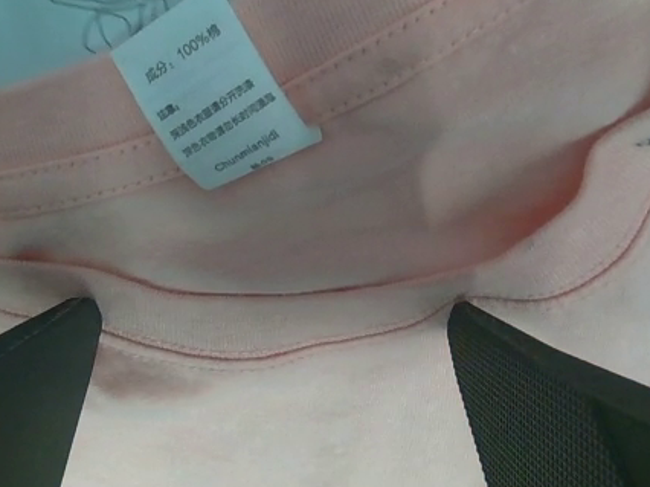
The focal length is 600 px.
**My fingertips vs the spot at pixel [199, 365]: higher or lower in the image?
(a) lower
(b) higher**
b

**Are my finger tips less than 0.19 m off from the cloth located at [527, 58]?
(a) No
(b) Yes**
b

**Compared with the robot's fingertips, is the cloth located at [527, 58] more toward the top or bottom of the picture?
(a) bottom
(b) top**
b

